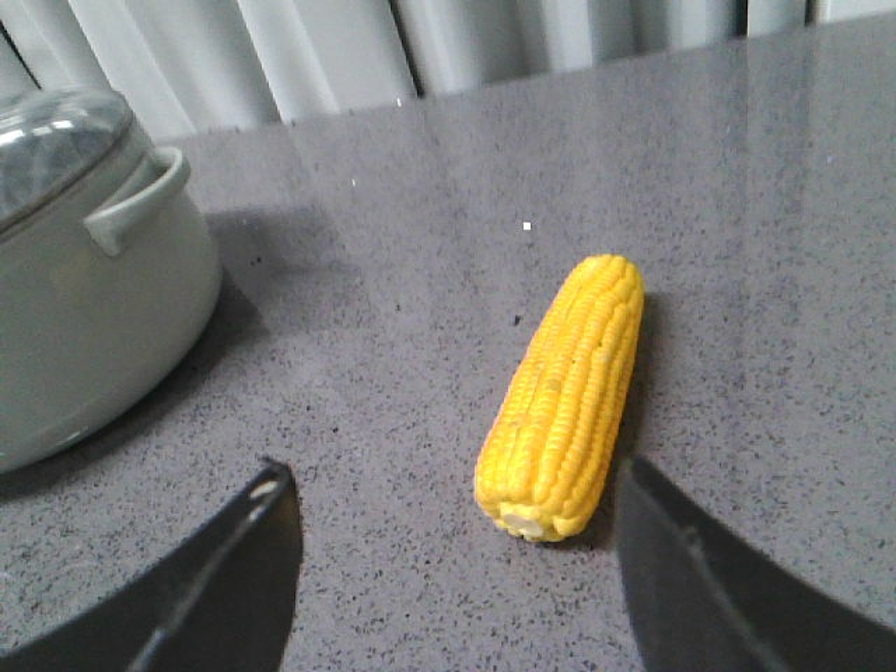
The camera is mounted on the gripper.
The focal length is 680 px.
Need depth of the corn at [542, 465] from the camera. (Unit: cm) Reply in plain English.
Estimated at 26.3 cm.

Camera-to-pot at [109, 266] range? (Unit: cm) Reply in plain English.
Estimated at 36.6 cm.

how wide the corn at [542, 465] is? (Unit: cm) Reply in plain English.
Close to 4.8 cm.

